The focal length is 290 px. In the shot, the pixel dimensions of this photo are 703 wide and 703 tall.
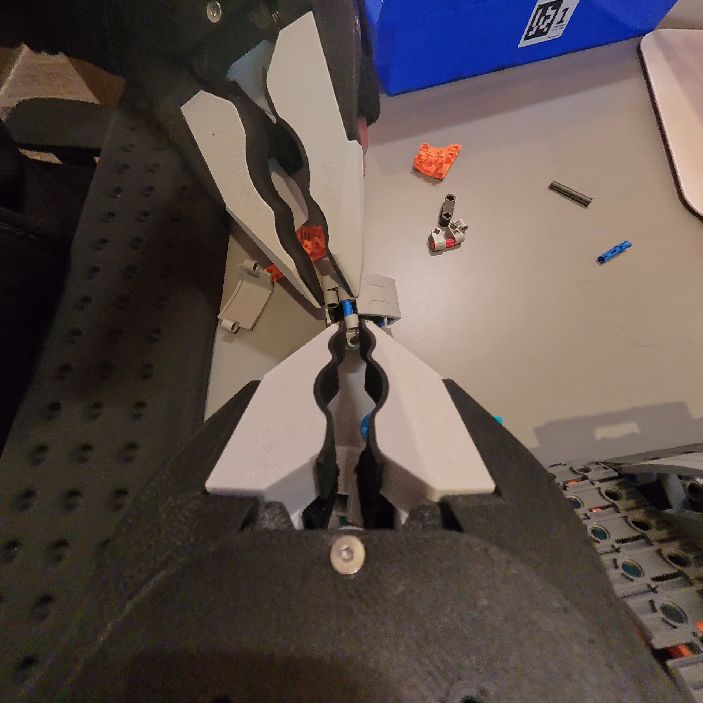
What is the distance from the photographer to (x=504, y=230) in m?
0.214

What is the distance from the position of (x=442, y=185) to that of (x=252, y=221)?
0.162 metres

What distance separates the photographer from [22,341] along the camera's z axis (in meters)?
0.168

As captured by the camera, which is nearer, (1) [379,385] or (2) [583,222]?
(1) [379,385]

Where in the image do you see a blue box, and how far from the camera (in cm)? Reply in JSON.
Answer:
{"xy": [475, 49], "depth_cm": 24.3}

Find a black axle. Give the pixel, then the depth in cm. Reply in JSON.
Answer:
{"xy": [570, 194], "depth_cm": 21.9}

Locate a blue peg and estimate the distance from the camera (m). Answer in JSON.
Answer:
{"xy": [613, 252], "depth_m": 0.201}

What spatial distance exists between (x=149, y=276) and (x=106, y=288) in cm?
2.7

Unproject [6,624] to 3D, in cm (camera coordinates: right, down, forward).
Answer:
(-15.3, 12.1, 13.0)

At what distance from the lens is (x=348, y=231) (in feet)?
0.434

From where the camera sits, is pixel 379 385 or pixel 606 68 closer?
pixel 379 385

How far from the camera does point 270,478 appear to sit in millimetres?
65

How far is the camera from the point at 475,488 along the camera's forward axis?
0.064m

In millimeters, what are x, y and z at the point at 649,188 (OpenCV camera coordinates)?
(225, -124, 223)

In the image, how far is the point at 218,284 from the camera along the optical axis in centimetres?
19.9

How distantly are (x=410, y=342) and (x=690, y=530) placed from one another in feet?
0.447

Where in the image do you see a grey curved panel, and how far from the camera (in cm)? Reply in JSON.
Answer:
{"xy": [247, 300], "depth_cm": 19.8}

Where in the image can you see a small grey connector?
(352, 334)

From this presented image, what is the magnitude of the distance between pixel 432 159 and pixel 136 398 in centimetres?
25.5

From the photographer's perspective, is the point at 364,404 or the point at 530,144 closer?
the point at 364,404

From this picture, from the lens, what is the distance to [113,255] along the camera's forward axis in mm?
191

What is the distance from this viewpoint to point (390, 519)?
0.150 m
